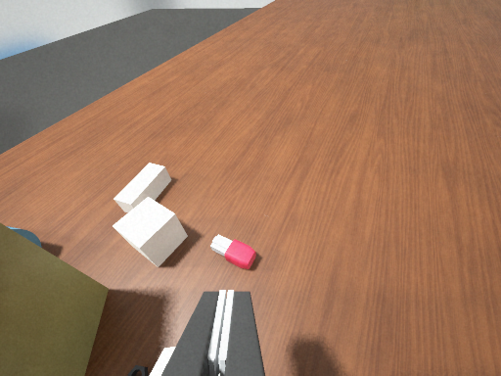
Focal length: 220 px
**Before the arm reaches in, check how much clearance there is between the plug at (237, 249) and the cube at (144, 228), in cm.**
~2.8 cm

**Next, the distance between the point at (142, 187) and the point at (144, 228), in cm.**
~6.3 cm

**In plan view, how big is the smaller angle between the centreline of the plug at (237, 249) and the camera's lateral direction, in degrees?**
~29°

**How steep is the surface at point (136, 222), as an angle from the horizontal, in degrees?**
~0°

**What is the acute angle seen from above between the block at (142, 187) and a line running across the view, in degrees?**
~69°

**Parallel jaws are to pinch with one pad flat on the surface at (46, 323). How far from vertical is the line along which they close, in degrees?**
~90°

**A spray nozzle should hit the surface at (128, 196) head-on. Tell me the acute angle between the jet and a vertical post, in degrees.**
~0°

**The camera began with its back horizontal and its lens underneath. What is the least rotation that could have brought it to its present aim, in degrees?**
~42°

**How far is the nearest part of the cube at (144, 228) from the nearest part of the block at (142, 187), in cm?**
~2.1 cm

